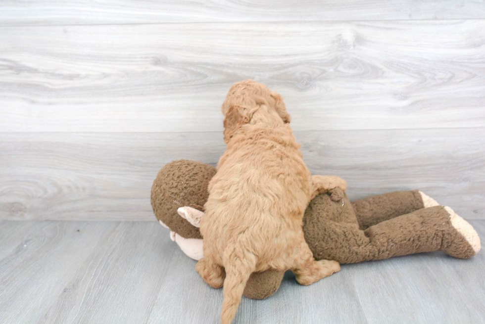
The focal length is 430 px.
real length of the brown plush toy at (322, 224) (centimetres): 53.0
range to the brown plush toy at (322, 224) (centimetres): 67.9
